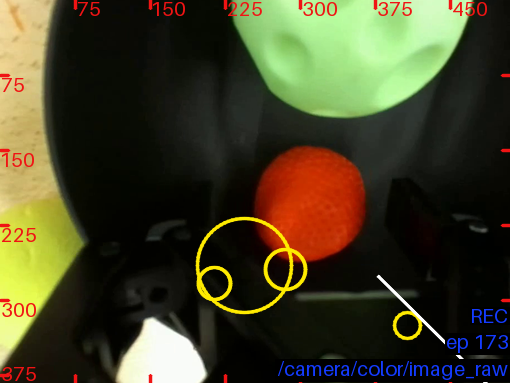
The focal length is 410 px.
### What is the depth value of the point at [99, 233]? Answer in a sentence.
In camera coordinates, the point at [99, 233] has a depth of 0.117 meters.

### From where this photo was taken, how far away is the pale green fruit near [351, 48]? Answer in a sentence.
The camera sees the pale green fruit near [351, 48] at a depth of 0.096 meters.

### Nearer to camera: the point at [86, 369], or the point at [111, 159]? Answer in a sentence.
In this photo, of the point at [86, 369] and the point at [111, 159], the one closer to the camera is the point at [86, 369].

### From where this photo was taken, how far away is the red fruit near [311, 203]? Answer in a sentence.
The image puts the red fruit near [311, 203] at a depth of 0.142 meters.

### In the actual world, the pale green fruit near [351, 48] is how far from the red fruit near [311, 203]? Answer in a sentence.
The 3D distance between the pale green fruit near [351, 48] and the red fruit near [311, 203] comes to 0.059 meters.

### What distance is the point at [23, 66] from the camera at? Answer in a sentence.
From the viewpoint of this photo, the point at [23, 66] is 0.151 meters away.

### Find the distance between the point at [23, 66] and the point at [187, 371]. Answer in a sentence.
As the crow flies, the point at [23, 66] to the point at [187, 371] is 0.181 meters.

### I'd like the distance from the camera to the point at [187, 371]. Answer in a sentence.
The camera's distance to the point at [187, 371] comes out to 0.238 meters.

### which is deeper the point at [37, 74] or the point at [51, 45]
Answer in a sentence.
Of the point at [37, 74] and the point at [51, 45], the one sitting further away is the point at [37, 74].

